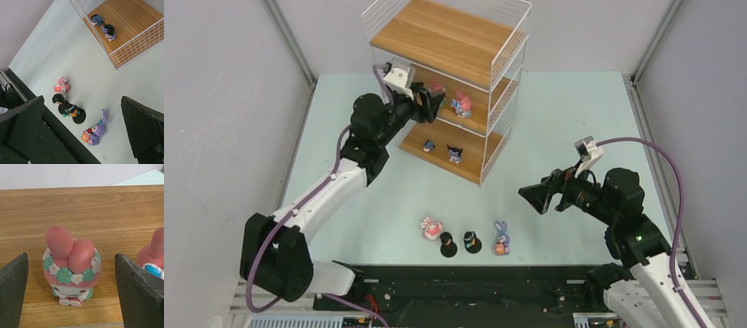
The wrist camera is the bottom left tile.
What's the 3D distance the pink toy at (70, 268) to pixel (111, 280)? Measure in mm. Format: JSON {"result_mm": 69}
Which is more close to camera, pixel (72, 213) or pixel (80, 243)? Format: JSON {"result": "pixel (80, 243)"}
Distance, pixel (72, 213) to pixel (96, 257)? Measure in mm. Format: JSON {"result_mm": 119}
